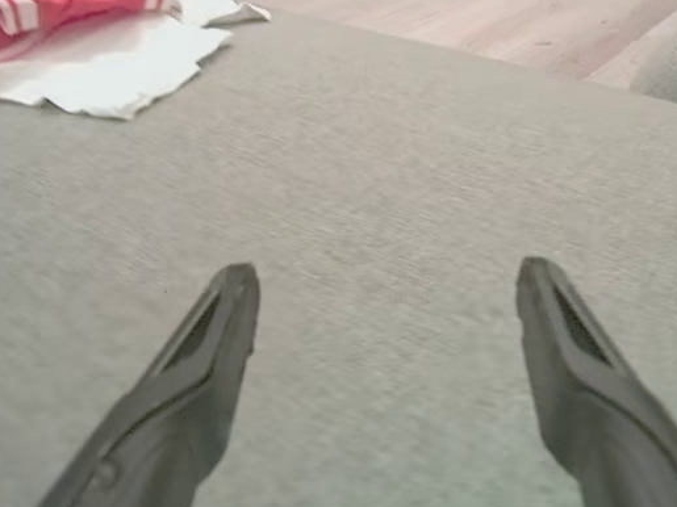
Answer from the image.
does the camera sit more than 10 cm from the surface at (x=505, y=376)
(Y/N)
Y
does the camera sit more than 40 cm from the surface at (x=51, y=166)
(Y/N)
N
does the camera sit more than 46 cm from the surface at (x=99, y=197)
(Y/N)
N
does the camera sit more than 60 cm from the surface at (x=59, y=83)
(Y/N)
N
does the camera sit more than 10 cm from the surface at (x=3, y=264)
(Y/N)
Y
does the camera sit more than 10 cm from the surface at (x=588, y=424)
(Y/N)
N
